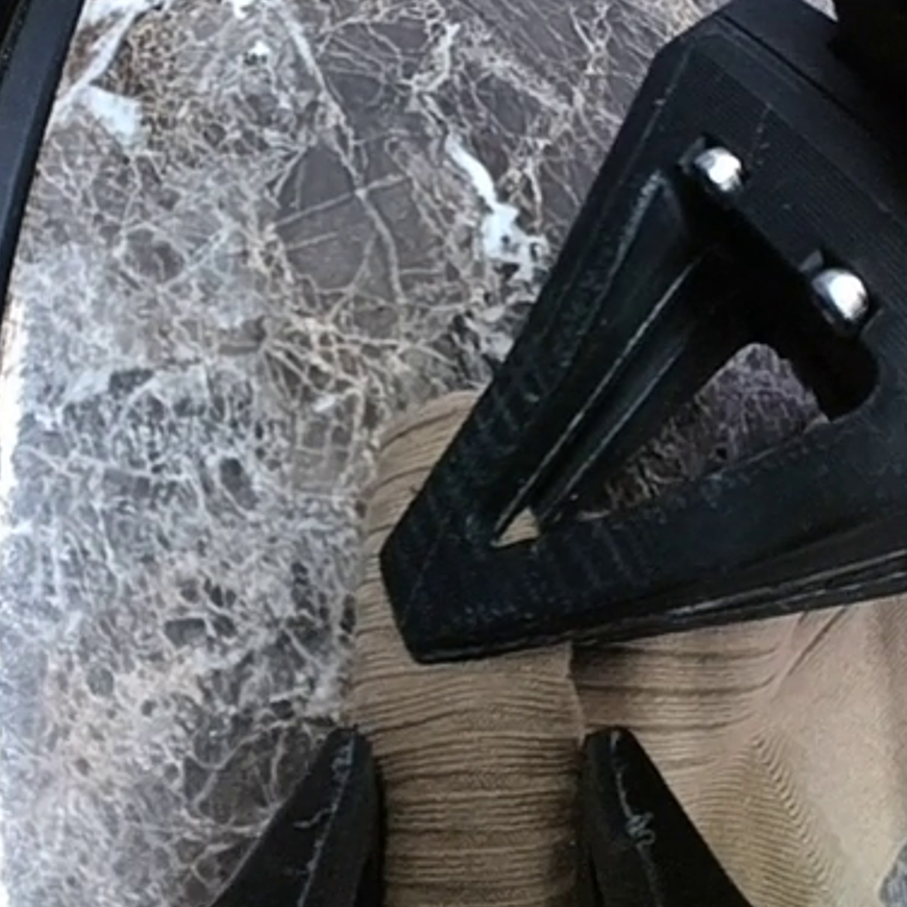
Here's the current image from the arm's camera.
> Q: lateral offset of the ribbed fabric @ (807, 737) from the end effector's fingertips. [cm] No need to be exact. Use signs: + is left.
-5
> So how far away from us is the ribbed fabric @ (807, 737) in this picture? [cm] No need to be exact.
12
